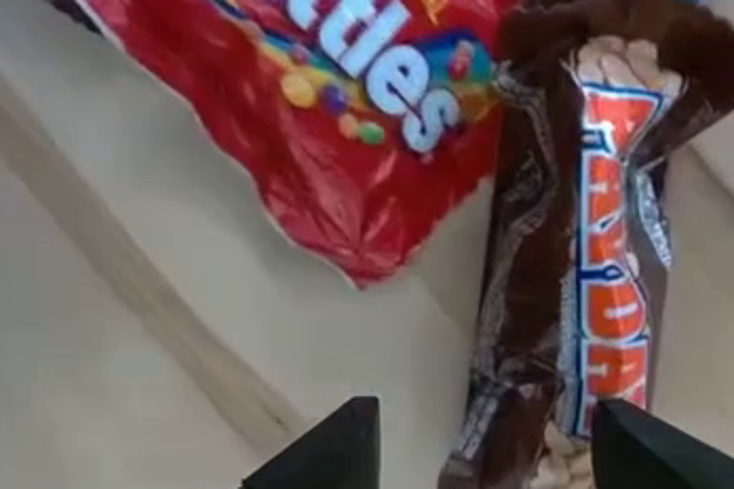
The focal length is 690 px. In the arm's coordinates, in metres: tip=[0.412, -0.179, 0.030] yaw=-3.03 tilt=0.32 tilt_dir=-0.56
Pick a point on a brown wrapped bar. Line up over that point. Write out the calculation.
Brown wrapped bar: at (581, 294)
Where the gripper would land: (512, 425)
Gap right in the image ~ 0.011 m
Gap up in the image ~ 0.023 m
Image right, in the arm's axes = (cos(yaw), sin(yaw)) = (cos(-3.03), sin(-3.03)) = (-0.994, -0.111)
Image up, in the arm's axes = (-sin(yaw), cos(yaw)) = (0.111, -0.994)
Move = gap right * image right + gap up * image up = 0.011 * (-0.994, -0.111) + 0.023 * (0.111, -0.994) = (-0.008, -0.024) m
New position = tip + move = (0.412, -0.179) + (-0.008, -0.024) = (0.404, -0.203) m
Length of the move = sqrt((-0.008)**2 + (-0.024)**2) = 0.025 m
Already lined up (within 0.02 m)? 0.025 >= 0.02, so no
